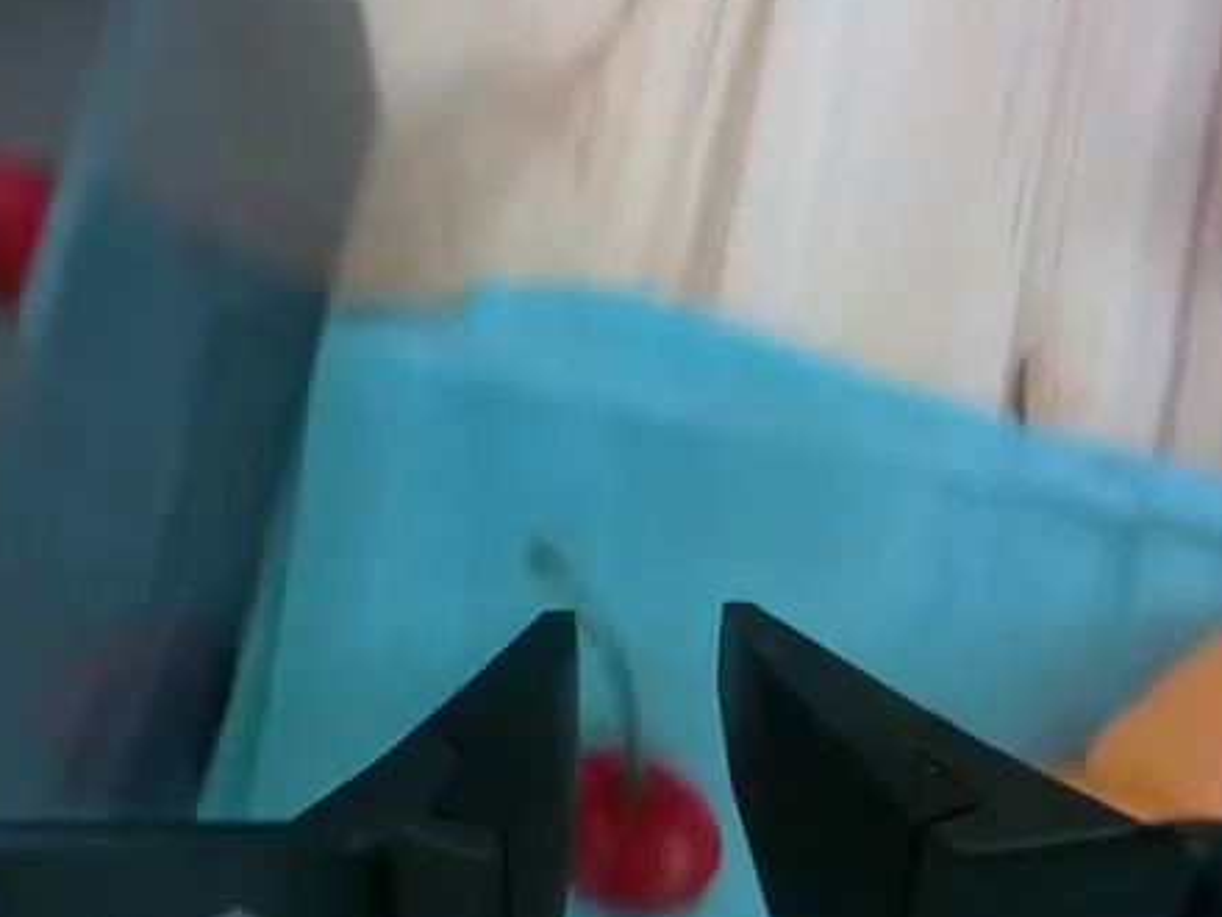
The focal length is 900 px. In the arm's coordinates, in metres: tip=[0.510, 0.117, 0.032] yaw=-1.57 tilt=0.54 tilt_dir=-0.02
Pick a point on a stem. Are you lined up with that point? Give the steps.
Stem: at (612, 665)
Going straight down, the gripper lands at: (634, 648)
Gap right in the picture: about -0.003 m
Gap up in the picture: about -0.002 m
Picture right, in the arm's axes = (cos(yaw), sin(yaw)) = (cos(-1.57), sin(-1.57)) = (0.001, -1.000)
Picture up, in the arm's axes = (-sin(yaw), cos(yaw)) = (1.000, 0.001)
Move = gap right * picture right + gap up * picture up = -0.003 * (0.001, -1.000) + (-0.002) * (1.000, 0.001) = (-0.002, 0.003) m
New position = tip + move = (0.510, 0.117) + (-0.002, 0.003) = (0.508, 0.120) m
Distance to move = sqrt((-0.002)^2 + 0.003^2) = 0.004 m
Lined up (within 0.02 m)? 0.004 < 0.02, so yes
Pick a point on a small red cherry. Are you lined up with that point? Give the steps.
Small red cherry: at (642, 832)
Going straight down, the gripper lands at: (634, 648)
Gap right in the picture: about 0.000 m
Gap up in the picture: about -0.023 m
Picture right, in the arm's axes = (cos(yaw), sin(yaw)) = (cos(-1.57), sin(-1.57)) = (0.001, -1.000)
Picture up, in the arm's axes = (-sin(yaw), cos(yaw)) = (1.000, 0.001)
Move = gap right * picture right + gap up * picture up = 0.000 * (0.001, -1.000) + (-0.023) * (1.000, 0.001) = (-0.023, 0.000) m
New position = tip + move = (0.510, 0.117) + (-0.023, 0.000) = (0.487, 0.117) m
Distance to move = sqrt((-0.023)^2 + 0.000^2) = 0.023 m
Lined up (within 0.02 m)? 0.023 >= 0.02, so no
